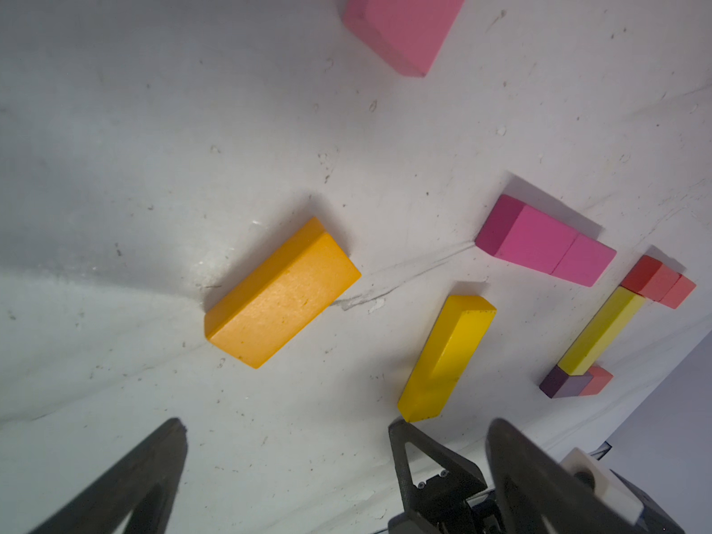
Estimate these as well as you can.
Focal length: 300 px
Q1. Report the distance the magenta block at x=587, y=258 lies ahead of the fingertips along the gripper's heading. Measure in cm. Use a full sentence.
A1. Measured along the approach axis, the fingertips are short of the magenta block at x=587, y=258 by 11.0 cm.

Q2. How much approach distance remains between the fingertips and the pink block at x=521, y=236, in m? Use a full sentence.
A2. The remaining forward travel before the fingers are even with the pink block at x=521, y=236 is 0.082 m.

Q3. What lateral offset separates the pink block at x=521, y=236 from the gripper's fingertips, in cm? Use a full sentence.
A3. The left/right displacement of the pink block at x=521, y=236 relative to the tool tip is 9.4 cm to the right.

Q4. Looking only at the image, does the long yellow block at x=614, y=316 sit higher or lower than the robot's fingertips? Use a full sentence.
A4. The long yellow block at x=614, y=316 is higher in the image.

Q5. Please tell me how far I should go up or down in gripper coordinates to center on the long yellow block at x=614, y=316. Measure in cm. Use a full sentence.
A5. The gripper's vertical error to the long yellow block at x=614, y=316, expressed in its own frame, is 7.2 cm down.

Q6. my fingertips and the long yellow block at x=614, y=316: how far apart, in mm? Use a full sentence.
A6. The gap between the jaw tips and the long yellow block at x=614, y=316 is about 300 mm.

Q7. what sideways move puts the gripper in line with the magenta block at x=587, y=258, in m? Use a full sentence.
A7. The left/right displacement of the magenta block at x=587, y=258 relative to the tool tip is 0.157 m to the right.

